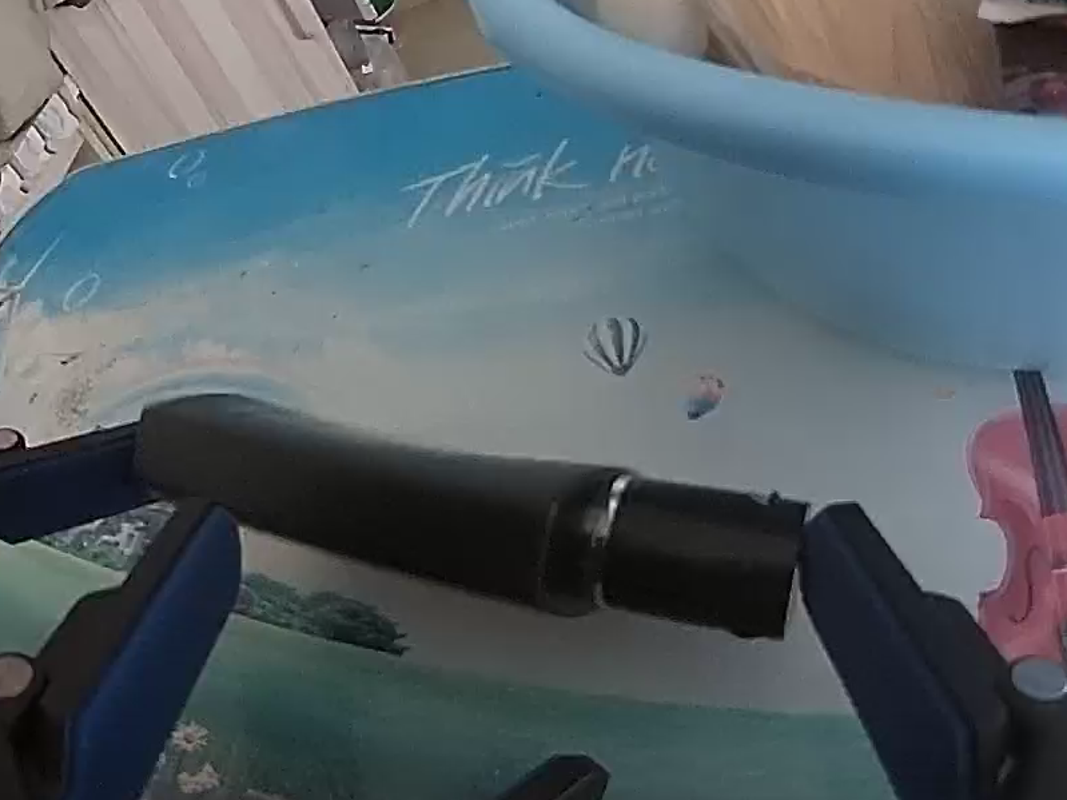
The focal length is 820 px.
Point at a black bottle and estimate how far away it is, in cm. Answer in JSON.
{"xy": [422, 492], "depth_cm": 11.7}
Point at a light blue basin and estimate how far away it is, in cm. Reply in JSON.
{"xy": [1062, 238], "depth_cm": 10.5}
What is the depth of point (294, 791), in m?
0.147
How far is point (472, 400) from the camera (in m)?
0.210
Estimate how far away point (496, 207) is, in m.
0.261
